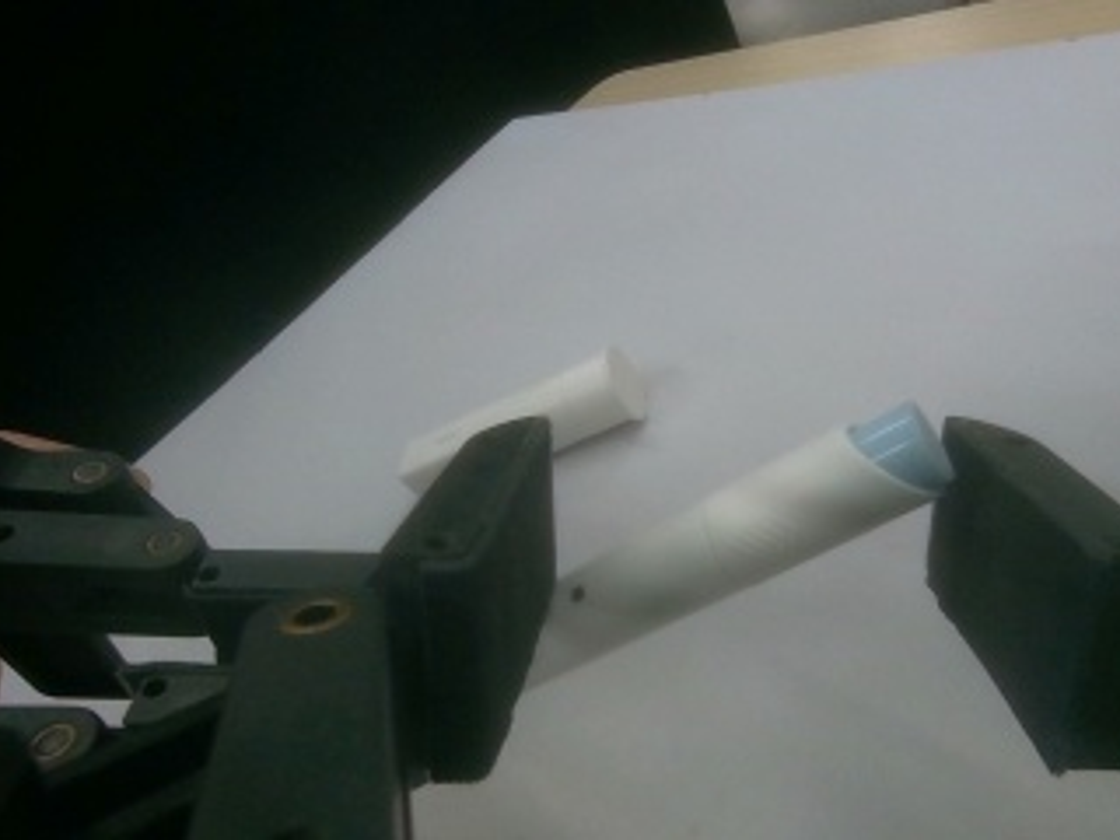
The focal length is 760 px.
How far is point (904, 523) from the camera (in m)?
0.186
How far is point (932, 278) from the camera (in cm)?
24.3
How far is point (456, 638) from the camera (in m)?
0.068
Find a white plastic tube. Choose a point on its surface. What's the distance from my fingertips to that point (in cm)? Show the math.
Where the fingertips would meet: at (738, 464), depth ≈ 11.2 cm
White plastic tube: at (873, 470), depth ≈ 8.6 cm
Ahead = object depth − fingertip depth = 8.6 − 11.2 = -2.6 cm
Right of the fingertips ≈ 1.3 cm
Down from the fingertips ≈ -0.1 cm
Distance = √(ahead² + right² + down²) = √((-2.6)² + 1.3² + (-0.1)²) = 2.9 cm
